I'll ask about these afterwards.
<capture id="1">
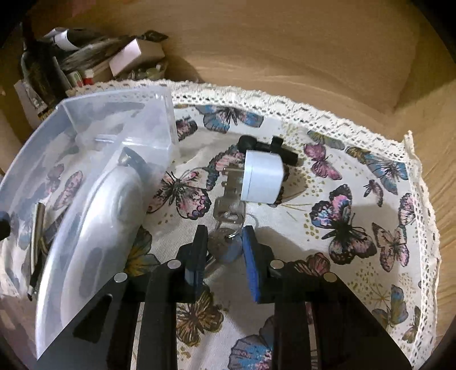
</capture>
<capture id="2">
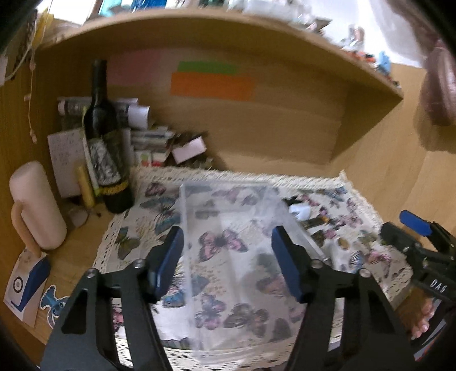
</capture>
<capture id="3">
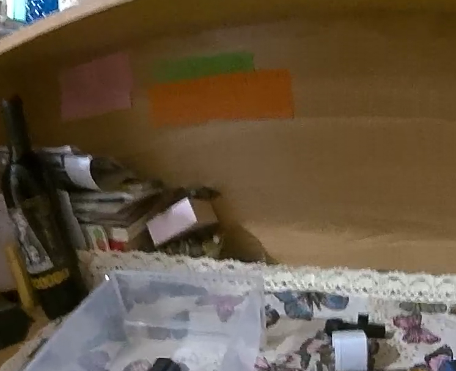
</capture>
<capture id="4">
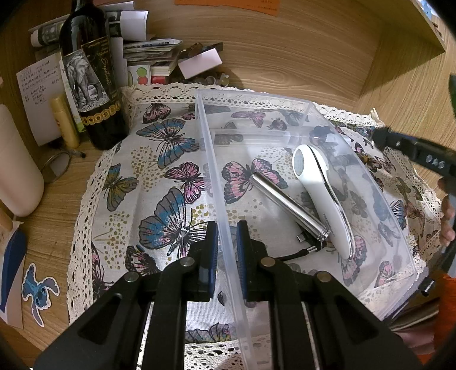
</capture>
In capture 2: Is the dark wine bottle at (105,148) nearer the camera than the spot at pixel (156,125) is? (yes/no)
Yes

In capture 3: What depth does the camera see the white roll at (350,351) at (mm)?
About 283mm.

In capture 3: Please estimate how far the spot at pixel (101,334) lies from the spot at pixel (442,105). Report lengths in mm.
Best guess: 455mm.

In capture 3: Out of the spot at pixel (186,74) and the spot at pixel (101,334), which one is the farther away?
The spot at pixel (186,74) is further.

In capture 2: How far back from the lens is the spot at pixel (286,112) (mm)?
It's 436mm away.

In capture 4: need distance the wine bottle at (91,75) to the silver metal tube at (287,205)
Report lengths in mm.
I'd say 274mm.

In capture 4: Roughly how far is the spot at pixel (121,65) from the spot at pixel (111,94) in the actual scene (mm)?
Around 52mm, point to point.

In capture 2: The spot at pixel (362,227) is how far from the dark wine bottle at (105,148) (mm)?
About 572mm apart.

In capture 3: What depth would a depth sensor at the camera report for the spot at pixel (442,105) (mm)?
396mm.

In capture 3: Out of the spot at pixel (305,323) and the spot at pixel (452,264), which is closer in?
The spot at pixel (305,323) is closest.

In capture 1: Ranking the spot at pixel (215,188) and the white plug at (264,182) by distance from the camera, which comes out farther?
I think the spot at pixel (215,188).

